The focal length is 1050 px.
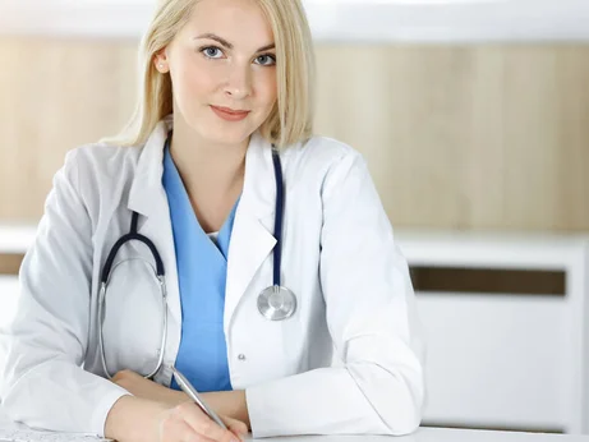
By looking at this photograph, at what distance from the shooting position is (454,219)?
3.23 meters

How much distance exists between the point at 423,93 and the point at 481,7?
314 millimetres

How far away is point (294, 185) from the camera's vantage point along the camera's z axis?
163 cm

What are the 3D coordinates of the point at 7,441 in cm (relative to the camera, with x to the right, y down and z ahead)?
(-33, 25, 121)

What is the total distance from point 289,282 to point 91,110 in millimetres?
1973

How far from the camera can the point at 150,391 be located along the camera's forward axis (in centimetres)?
146

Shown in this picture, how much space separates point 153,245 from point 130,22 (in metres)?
1.80

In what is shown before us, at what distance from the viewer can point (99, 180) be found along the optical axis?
5.36ft

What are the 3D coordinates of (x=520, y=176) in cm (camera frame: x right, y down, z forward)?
(68, -13, 317)

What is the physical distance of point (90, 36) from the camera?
330 cm

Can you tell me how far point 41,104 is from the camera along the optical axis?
135 inches

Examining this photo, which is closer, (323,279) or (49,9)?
(323,279)

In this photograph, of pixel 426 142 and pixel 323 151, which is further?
pixel 426 142

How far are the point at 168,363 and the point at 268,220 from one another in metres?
0.26

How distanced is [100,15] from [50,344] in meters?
1.97

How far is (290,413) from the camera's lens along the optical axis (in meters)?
1.34

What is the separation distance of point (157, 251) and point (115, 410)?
0.33 meters

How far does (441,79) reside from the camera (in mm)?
3188

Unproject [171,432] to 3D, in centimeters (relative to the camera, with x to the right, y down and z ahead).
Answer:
(-14, 25, 123)

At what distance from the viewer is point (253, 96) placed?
1555 millimetres

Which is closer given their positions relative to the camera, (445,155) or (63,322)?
(63,322)
